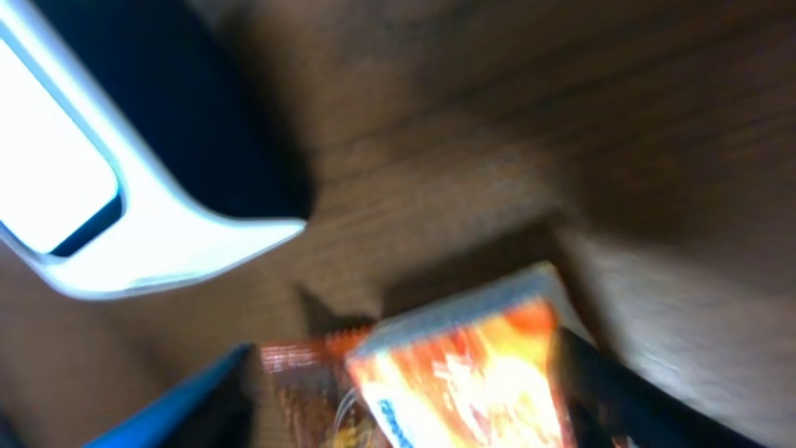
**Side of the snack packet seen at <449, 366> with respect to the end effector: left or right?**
right

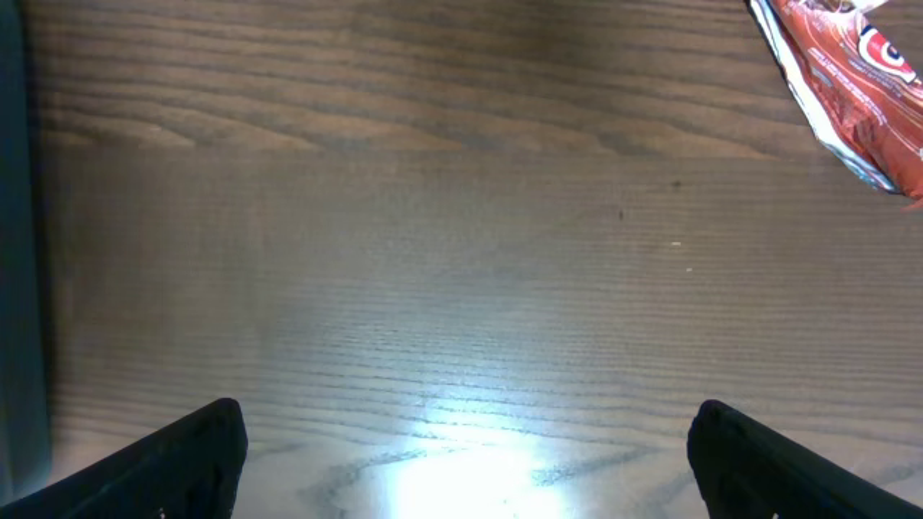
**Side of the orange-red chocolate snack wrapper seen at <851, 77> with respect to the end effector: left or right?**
right

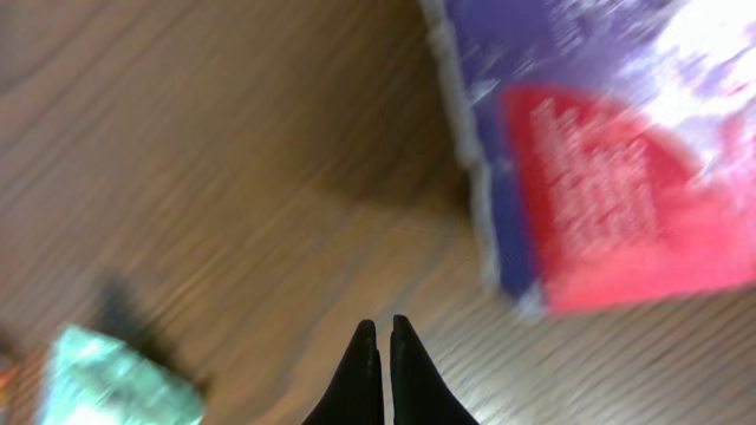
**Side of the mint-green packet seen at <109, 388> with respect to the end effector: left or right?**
left

